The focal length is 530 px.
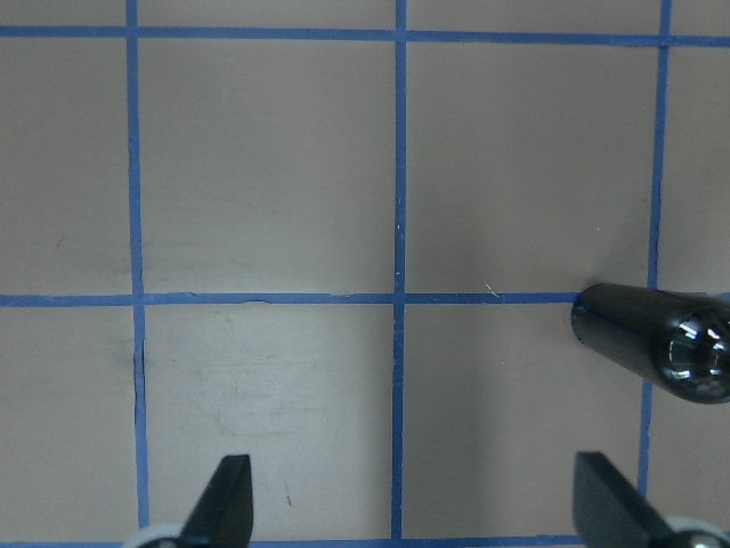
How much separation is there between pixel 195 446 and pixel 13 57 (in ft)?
1.281

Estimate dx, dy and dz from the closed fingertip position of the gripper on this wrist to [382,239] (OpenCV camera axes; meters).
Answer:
(0.000, -0.090, 0.331)

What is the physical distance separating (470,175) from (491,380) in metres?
0.196

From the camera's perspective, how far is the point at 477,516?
51.4 centimetres

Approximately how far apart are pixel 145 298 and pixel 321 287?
0.162 meters

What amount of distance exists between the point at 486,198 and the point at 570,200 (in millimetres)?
80

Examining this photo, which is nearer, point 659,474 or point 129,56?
point 129,56

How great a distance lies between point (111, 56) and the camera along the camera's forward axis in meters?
0.471

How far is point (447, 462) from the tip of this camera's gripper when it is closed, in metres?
0.375

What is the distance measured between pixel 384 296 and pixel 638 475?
1.004 ft

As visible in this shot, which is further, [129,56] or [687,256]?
[687,256]

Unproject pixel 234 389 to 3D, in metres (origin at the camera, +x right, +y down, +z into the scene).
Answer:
(-0.128, 0.110, 0.497)

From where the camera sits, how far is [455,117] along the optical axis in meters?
0.486

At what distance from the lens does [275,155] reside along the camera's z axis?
0.483 meters

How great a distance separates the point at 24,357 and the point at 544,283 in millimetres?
491

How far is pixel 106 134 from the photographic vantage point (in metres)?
0.476

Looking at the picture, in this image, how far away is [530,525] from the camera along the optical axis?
516 mm

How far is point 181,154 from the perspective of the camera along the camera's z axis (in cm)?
48.0

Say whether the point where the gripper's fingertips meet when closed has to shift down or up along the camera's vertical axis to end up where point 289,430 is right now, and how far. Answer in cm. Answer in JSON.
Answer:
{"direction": "down", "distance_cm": 9.2}

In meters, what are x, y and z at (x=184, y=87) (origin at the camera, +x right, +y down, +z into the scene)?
(-0.168, -0.167, 0.475)

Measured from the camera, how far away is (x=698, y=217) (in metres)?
0.500

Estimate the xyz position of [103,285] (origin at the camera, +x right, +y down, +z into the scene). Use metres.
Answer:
(-0.246, 0.012, 0.486)

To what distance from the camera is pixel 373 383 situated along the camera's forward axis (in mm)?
501

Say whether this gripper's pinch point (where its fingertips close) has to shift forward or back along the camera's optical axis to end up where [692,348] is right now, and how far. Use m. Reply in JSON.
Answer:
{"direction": "forward", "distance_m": 0.181}
